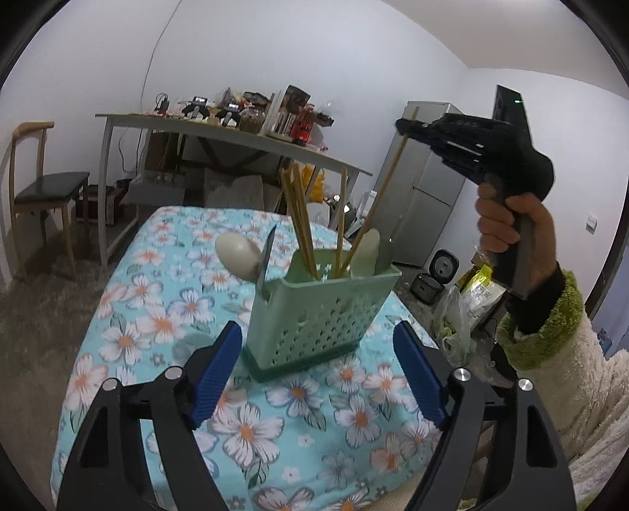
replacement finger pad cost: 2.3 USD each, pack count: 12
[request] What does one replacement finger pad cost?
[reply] 2.3 USD
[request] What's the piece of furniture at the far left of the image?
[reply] A wooden chair with a dark seat
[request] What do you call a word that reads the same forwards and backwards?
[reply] It's called a palindrome.
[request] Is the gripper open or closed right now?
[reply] Open
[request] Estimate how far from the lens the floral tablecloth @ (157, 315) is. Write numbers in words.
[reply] Twenty-seven centimetres
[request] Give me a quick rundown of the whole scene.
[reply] A green perforated basket of spoons and wooden sticks sits on a table with a blue floral cover, with gripper fingers in the foreground. On the right, a person in a fluffy cream sleeve holds up a black handheld device. Behind are a cluttered grey table, a chair, a tall grey fridge-like cabinet and white walls.
